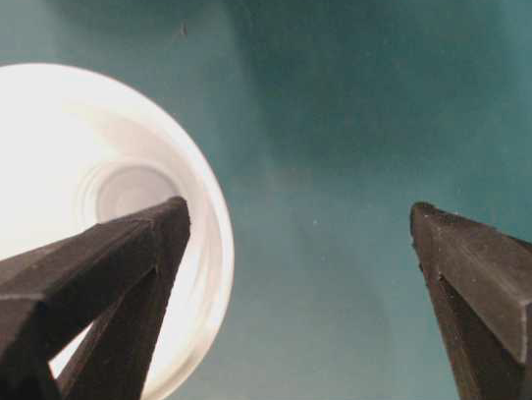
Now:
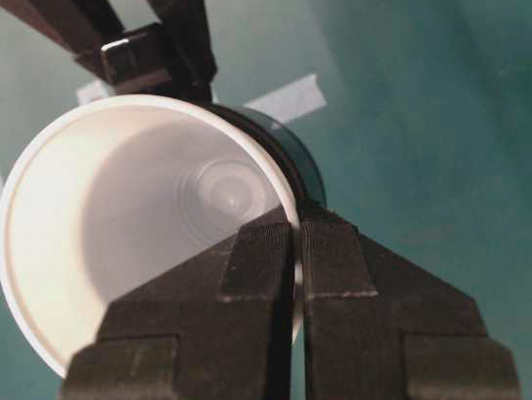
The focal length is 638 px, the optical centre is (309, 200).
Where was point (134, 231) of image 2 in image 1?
out of view
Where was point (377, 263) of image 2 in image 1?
on the gripper
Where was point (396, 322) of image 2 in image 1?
on the gripper
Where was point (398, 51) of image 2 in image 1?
out of view
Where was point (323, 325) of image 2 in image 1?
on the gripper
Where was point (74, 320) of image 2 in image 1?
out of view
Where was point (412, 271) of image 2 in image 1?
on the gripper
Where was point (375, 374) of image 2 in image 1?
on the gripper
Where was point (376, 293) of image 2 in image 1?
on the gripper
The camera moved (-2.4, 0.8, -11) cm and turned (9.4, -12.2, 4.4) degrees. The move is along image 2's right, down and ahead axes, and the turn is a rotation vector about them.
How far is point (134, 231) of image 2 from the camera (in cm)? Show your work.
In image 1: out of view, so can't triangulate
Depth: about 18.0 cm
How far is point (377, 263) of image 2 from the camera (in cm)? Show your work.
In image 1: it moves with the camera, so can't triangulate
Depth: about 10.6 cm
